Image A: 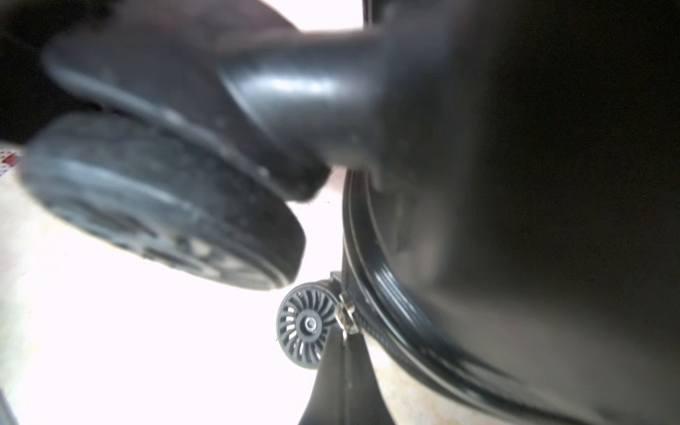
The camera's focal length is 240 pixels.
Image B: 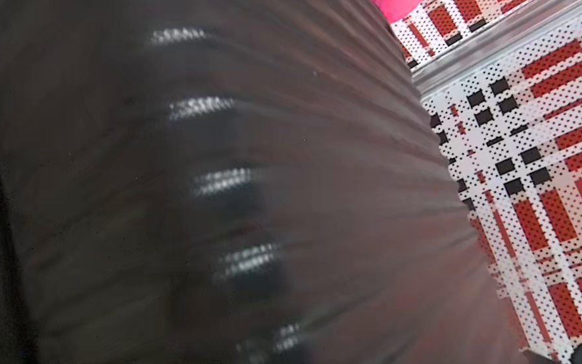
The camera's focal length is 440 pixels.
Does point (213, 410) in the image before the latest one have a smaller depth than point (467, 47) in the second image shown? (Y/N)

Y

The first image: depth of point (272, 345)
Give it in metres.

0.203 m

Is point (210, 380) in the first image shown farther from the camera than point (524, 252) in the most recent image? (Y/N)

N

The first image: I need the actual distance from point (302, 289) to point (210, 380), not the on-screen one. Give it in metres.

0.110 m

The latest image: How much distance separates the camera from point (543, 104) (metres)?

0.674 m

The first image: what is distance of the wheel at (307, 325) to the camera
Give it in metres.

0.176 m

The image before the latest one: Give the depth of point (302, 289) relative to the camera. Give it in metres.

0.183 m

